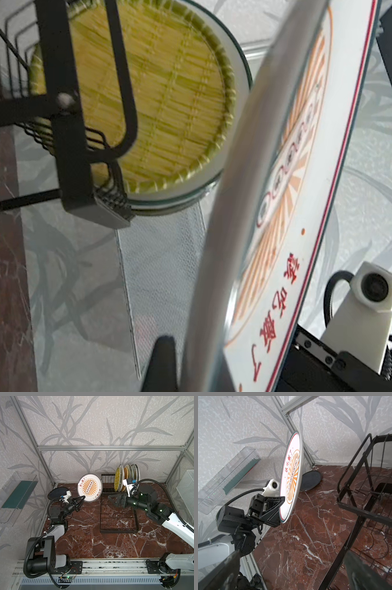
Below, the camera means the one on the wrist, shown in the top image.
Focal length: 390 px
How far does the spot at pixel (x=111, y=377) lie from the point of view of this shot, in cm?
Approx. 86.9 centimetres
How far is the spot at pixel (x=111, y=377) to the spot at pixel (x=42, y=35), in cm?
Approx. 79.4 centimetres
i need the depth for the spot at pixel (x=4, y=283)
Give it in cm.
Approx. 71.0 centimetres
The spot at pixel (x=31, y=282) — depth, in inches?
Approx. 34.5 inches
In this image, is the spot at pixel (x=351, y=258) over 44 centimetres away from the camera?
Yes
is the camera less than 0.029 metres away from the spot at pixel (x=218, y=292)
No
